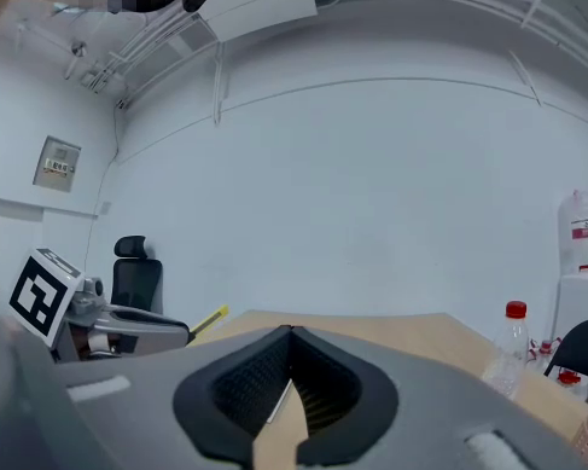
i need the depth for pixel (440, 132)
Around 749 mm.

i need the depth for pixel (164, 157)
Around 1298 mm.

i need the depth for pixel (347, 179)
Around 870 mm.

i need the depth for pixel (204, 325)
Around 196 mm.

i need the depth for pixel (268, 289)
Around 927 mm.

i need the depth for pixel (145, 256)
Around 1127 mm.

